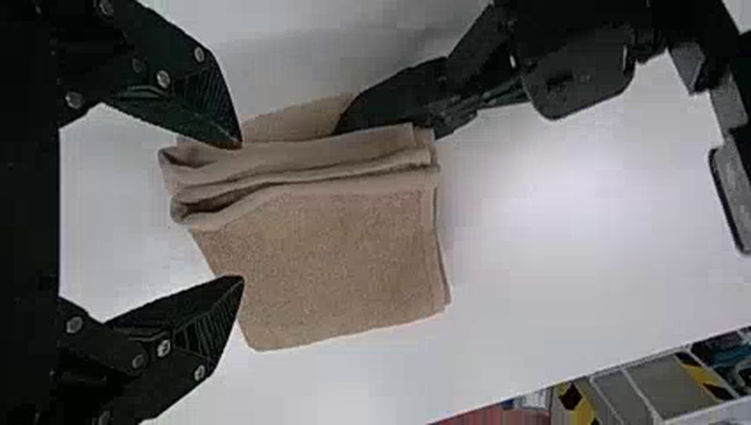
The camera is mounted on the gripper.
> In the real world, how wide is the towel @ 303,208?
16.8 centimetres
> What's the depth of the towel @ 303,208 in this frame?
26.0 centimetres
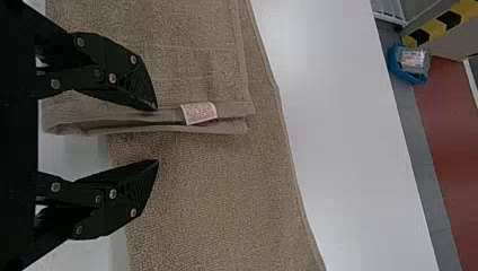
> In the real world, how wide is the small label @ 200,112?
1.6 centimetres
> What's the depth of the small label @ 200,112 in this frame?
22.2 centimetres
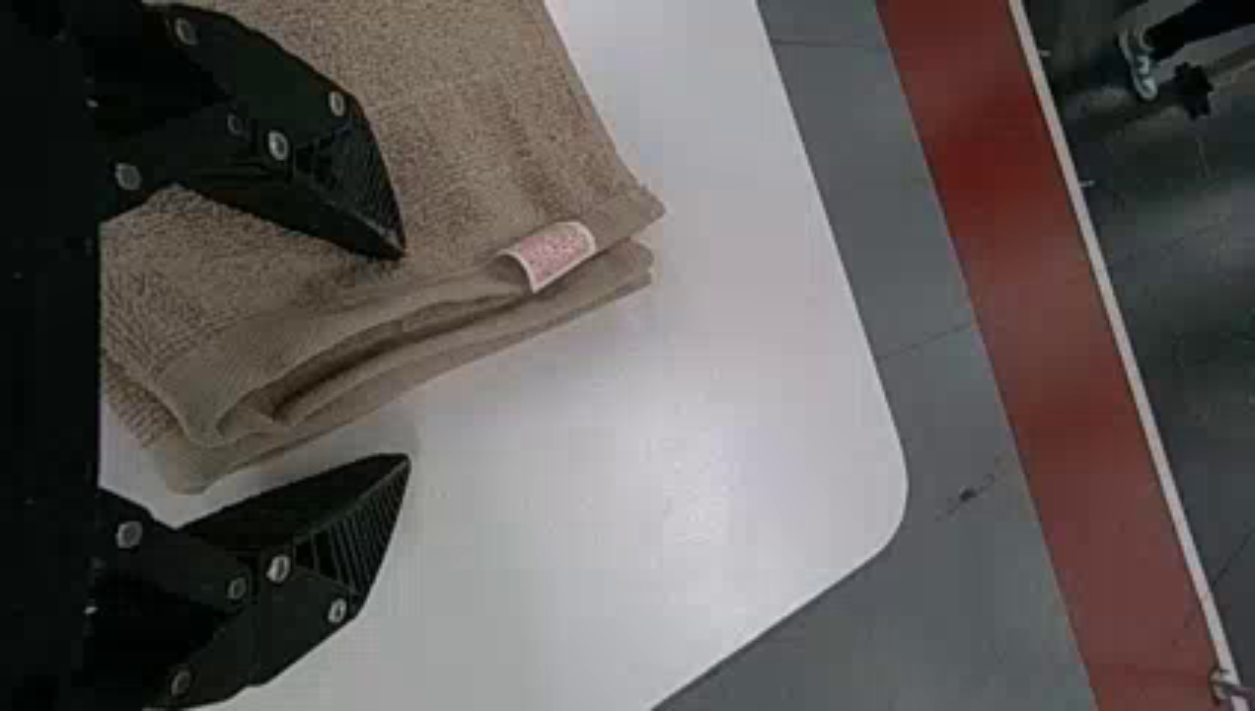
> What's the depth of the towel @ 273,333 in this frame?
17.3 centimetres
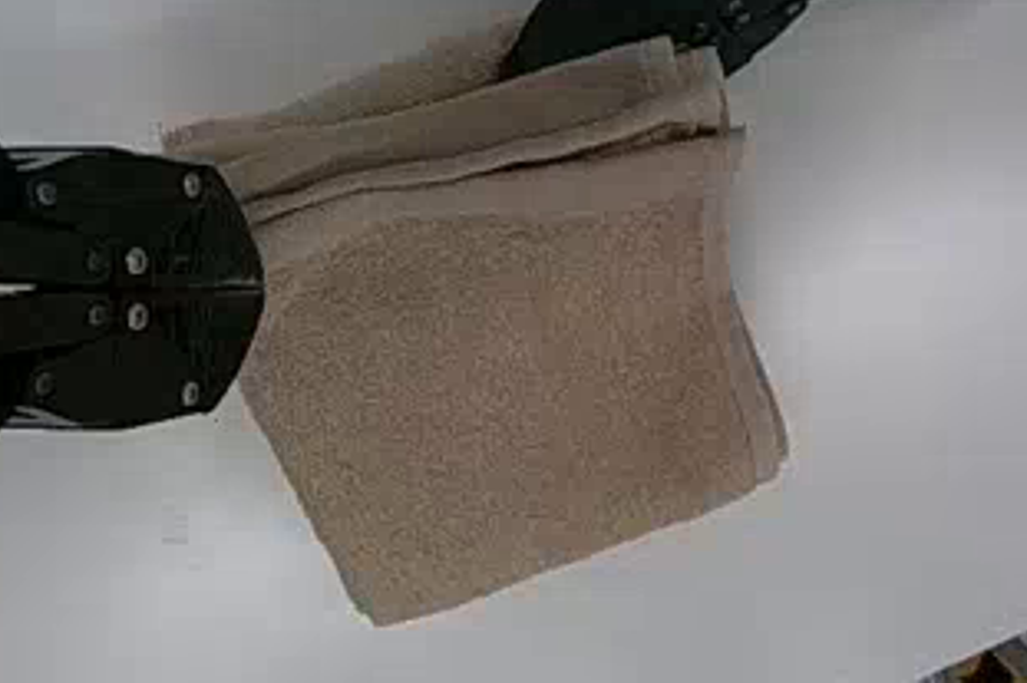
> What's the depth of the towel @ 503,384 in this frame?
25.3 centimetres
